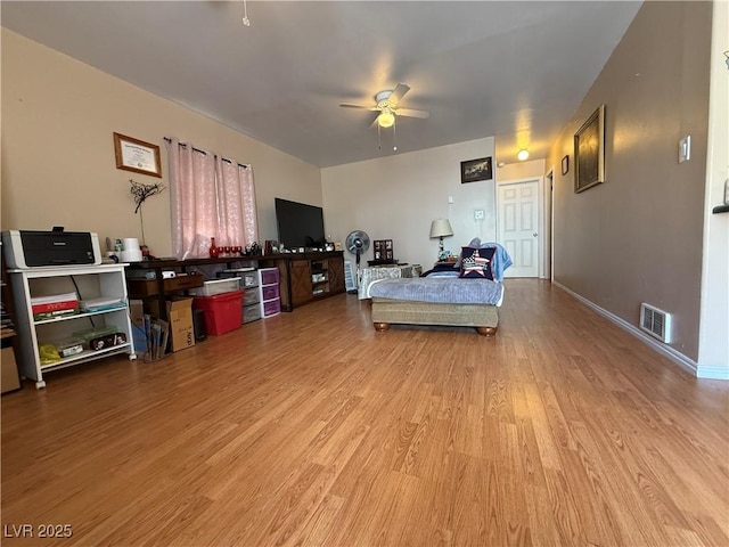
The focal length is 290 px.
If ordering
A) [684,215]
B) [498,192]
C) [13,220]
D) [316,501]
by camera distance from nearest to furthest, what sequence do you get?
[316,501], [684,215], [13,220], [498,192]

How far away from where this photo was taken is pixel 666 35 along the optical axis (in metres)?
1.88

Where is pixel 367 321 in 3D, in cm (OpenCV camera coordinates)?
(3, 56, 334)

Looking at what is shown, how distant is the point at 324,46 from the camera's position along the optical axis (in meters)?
2.39

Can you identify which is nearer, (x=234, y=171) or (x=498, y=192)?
(x=234, y=171)

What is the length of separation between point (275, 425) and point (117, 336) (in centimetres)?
190

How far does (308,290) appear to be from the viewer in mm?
4492

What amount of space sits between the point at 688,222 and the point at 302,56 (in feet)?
9.92

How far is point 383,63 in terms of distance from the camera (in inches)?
104

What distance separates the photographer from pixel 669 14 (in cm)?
185

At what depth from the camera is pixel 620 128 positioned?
2.56 meters

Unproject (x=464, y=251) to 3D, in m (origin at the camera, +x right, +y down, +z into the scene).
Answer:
(1.07, -0.24, 3.13)

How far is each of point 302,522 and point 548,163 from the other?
6841mm

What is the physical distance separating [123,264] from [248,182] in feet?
7.15

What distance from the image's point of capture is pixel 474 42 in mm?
2449

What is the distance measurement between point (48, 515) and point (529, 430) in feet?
5.91

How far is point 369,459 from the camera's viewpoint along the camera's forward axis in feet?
3.76

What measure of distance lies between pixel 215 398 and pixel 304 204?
3891 mm

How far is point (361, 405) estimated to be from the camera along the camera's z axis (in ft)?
5.10

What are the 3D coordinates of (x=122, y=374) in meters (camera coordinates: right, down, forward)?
(-1.79, 0.74, 2.14)

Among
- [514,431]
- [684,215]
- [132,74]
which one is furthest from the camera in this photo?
[132,74]

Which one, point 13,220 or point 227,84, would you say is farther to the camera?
point 227,84
